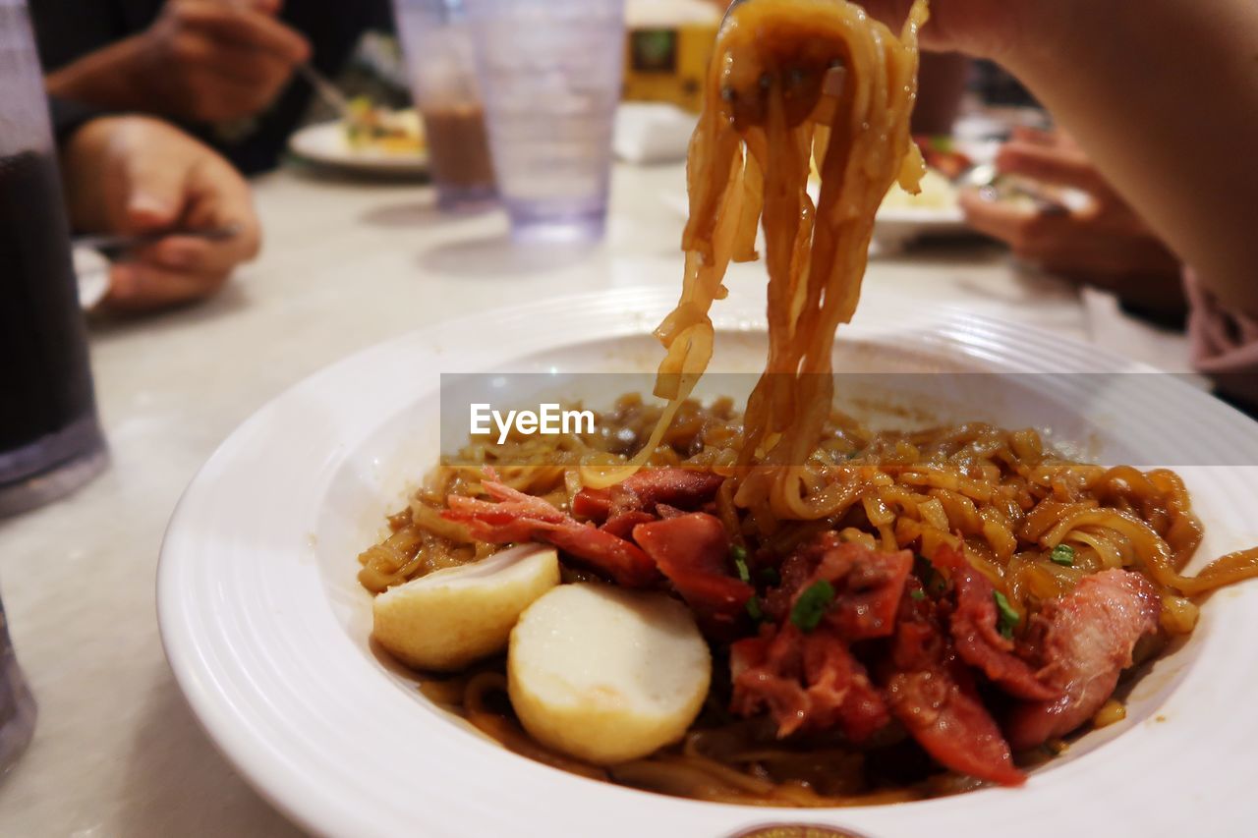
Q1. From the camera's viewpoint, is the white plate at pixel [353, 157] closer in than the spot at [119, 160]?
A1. nope

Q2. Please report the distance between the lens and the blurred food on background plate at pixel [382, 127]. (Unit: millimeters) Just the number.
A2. 1059

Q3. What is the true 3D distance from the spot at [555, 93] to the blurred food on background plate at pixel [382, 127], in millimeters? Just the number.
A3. 361

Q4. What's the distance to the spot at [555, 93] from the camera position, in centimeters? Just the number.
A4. 75.5

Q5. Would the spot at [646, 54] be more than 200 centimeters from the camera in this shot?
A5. nope

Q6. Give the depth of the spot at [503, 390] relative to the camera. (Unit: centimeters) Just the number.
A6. 53.0

